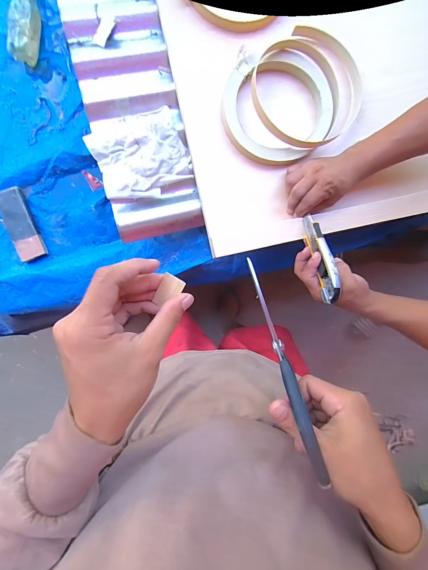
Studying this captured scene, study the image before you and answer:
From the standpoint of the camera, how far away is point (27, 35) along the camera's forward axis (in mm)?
572

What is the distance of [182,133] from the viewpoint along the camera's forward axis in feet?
1.761

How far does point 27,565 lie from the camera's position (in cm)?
22.5

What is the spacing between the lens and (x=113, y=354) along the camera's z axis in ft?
0.700

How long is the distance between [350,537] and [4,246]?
0.751 metres

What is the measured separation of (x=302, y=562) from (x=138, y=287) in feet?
0.806

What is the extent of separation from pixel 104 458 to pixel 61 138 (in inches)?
25.45

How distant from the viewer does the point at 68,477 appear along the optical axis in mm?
223

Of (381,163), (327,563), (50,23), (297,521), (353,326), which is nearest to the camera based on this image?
(327,563)

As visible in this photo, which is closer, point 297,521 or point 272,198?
point 297,521

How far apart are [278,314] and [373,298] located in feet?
3.065

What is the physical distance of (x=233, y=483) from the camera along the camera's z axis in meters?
0.251

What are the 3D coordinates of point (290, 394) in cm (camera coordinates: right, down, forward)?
(7.1, 10.2, 26.8)

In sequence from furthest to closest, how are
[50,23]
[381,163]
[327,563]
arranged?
[50,23] > [381,163] > [327,563]

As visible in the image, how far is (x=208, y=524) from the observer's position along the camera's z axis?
213 mm

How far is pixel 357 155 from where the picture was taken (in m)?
0.496

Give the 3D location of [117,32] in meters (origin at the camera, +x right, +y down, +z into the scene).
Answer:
(-0.178, -0.467, 0.532)

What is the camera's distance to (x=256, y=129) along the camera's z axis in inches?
19.96

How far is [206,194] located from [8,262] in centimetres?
45.9

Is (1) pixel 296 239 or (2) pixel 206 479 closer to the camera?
(2) pixel 206 479

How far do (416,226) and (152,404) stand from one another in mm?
754

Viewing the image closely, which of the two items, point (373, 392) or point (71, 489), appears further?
point (373, 392)

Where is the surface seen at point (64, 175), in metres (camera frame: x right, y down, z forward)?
(-0.329, -0.240, 0.633)
